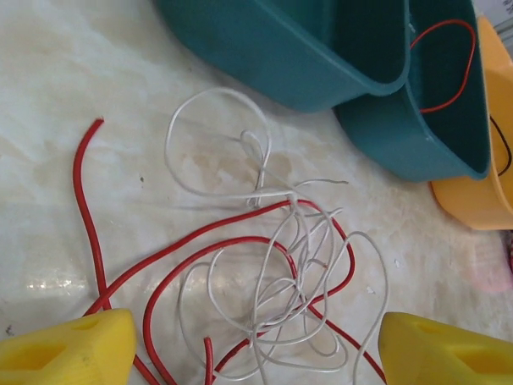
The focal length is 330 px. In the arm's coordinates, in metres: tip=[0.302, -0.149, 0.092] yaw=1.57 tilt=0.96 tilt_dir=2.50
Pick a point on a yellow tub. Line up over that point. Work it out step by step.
Yellow tub: pixel (494, 202)
Going straight down, the gripper lands at: (147, 314)
Gap right in the picture: about 0.312 m
Gap up in the picture: about 0.096 m
Picture right, in the arm's axes = (cos(yaw), sin(yaw)) = (cos(1.57), sin(1.57)) = (0.001, 1.000)
Picture up, in the arm's axes = (-sin(yaw), cos(yaw)) = (-1.000, 0.001)
Move = gap right * picture right + gap up * picture up = 0.312 * (0.001, 1.000) + 0.096 * (-1.000, 0.001) = (-0.096, 0.312) m
New position = tip + move = (0.302, -0.149) + (-0.096, 0.312) = (0.206, 0.163) m
Length of the move = sqrt((-0.096)^2 + 0.312^2) = 0.326 m
Lined up before moving (within 0.02 m)? 0.326 >= 0.02, so no
